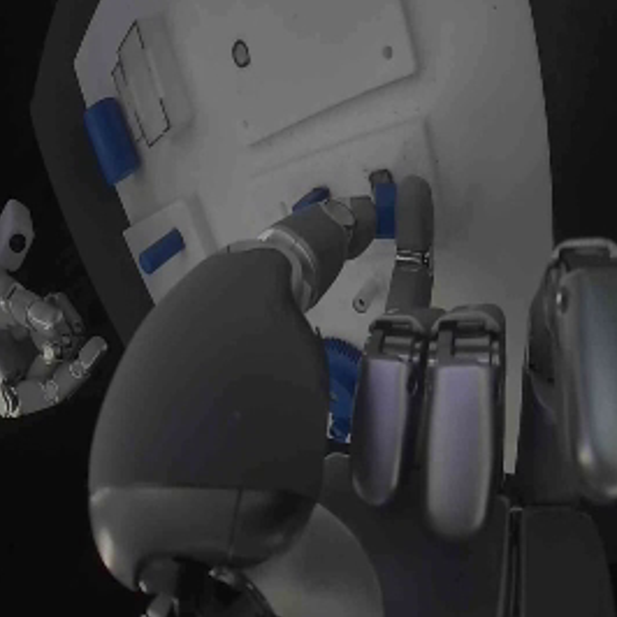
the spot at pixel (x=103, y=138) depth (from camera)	23 centimetres
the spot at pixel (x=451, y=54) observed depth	10 centimetres
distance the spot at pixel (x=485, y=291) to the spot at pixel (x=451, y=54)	9 centimetres
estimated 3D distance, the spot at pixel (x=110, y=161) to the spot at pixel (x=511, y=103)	29 centimetres
